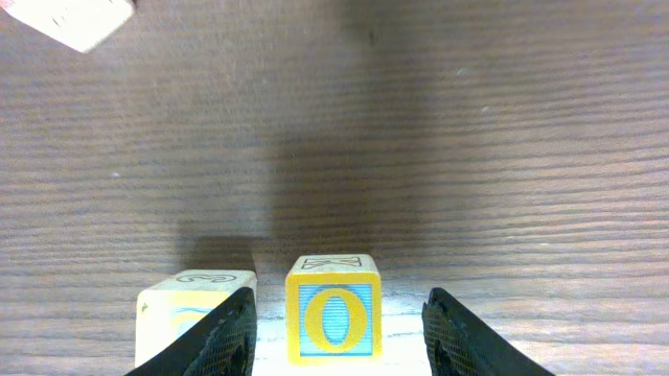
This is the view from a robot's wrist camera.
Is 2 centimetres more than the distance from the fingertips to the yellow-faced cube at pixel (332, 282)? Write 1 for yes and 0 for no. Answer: 1
